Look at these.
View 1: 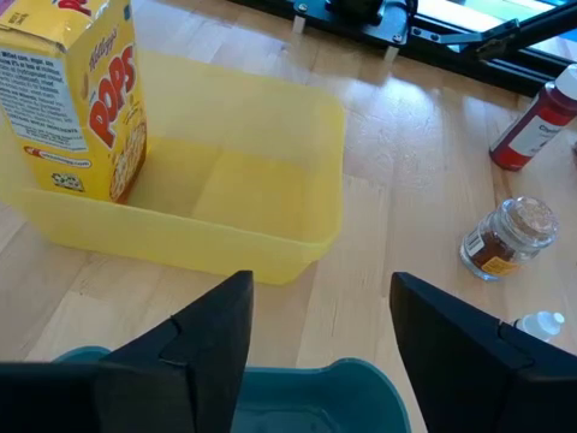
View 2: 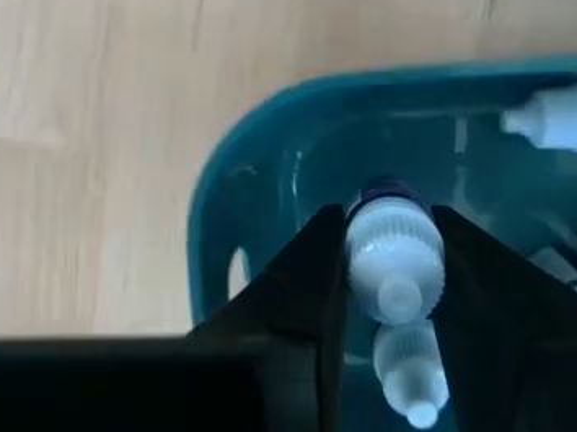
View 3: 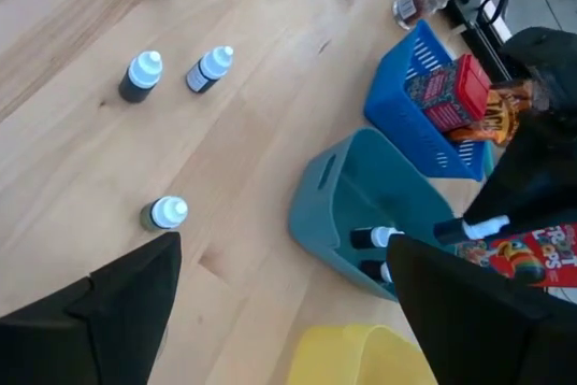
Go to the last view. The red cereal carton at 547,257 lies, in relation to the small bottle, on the right side of it in the image.
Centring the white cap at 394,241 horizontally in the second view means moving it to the left.
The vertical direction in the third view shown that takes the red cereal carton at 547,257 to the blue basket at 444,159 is up.
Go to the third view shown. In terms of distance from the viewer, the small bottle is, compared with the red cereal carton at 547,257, closer.
